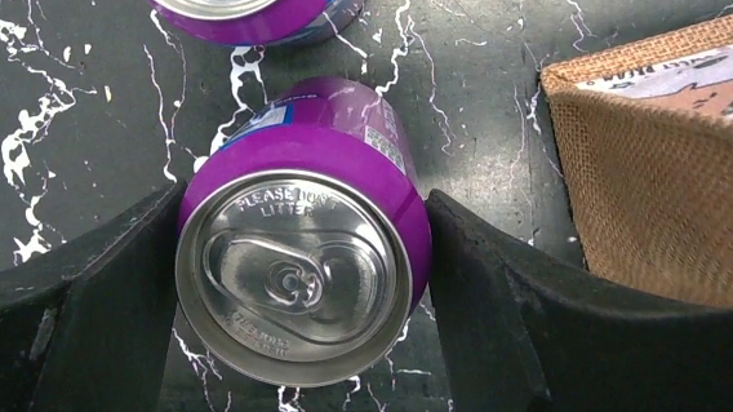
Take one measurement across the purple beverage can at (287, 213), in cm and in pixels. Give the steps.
Physical span ≈ 6.1 cm
Edges: (224, 143), (398, 336)
Apparent span = √((398 - 224)² + (336 - 143)²) = 260 px
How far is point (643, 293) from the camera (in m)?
0.075
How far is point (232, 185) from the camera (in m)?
0.110
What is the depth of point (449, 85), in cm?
22.6
